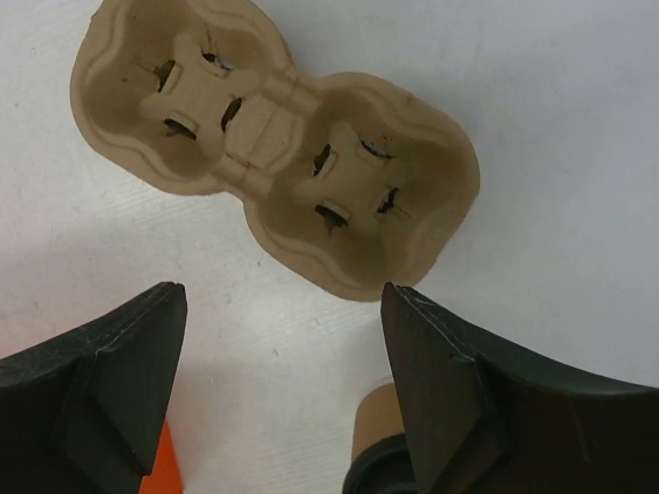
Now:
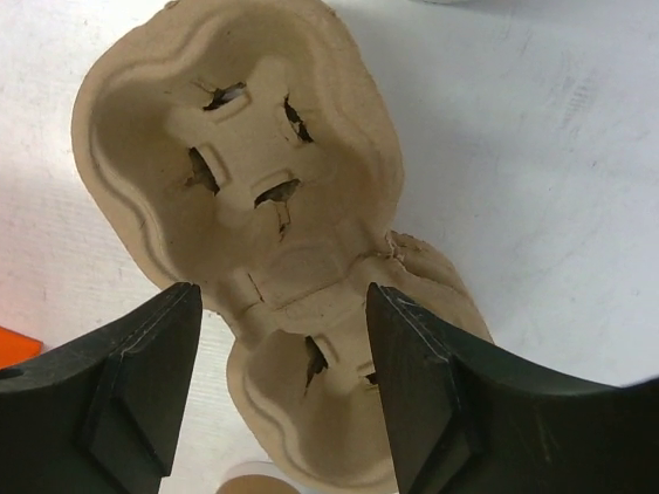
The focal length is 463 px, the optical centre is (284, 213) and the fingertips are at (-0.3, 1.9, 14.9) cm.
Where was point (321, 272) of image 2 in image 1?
[262, 113]
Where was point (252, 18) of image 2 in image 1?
out of view
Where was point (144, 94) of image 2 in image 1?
[111, 87]
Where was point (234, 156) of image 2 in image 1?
[193, 108]
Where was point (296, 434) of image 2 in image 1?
[334, 261]
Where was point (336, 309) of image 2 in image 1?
[286, 131]
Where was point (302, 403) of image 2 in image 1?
[329, 240]
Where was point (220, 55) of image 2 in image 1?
[139, 35]
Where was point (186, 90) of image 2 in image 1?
[134, 72]
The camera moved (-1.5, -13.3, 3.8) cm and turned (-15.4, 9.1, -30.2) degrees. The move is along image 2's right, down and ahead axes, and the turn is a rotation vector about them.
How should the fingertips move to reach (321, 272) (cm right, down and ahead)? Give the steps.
Match in image 1: (262, 113)
Lens distortion: small
Corrected for the turn = (262, 113) rotated by (15.4, -9.1, 30.2) degrees = (279, -42)
Disparity in y = -42 − 272 = -314 px
Pixels from centre = -42 − 213 = -255 px
Depth = (focal length × move down − pixels from centre × move ahead) / disparity = (463 × (-13.3) − (-255) × 3.8) / (-314) = (-6157.9 − (-969)) / (-314) = -5188.9 / (-314) = 16.5 cm
Right of the camera = (x − centre x) × depth / focal length = (321 − 284) × 16.5 / 463 = 1.3 cm
Down from the camera = (y − centre y) × depth / focal length = (272 − 213) × 16.5 / 463 = 2.1 cm
Offset = (right, down, depth) − fingertips = (1.3, 2.1, 16.5) − (-0.3, 1.9, 14.9) = (1.6, 0.2, 1.6) cm
Between the fingers? maybe
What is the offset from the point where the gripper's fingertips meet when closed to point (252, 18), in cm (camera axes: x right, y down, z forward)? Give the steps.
Match in image 1: out of view, so can't triangulate
Estimated depth ≈ 14.8 cm
Right of the camera = (x − centre x) × depth / focal length = (252 − 284) × 14.8 / 463 = -1.0 cm
Down from the camera = (y − centre y) × depth / focal length = (18 − 213) × 14.8 / 463 = -6.2 cm
Offset = (right, down, depth) − fingertips = (-1.0, -6.2, 14.8) − (-0.3, 1.9, 14.9) = (-0.7, -8.1, -0.1) cm
Between the fingers? no
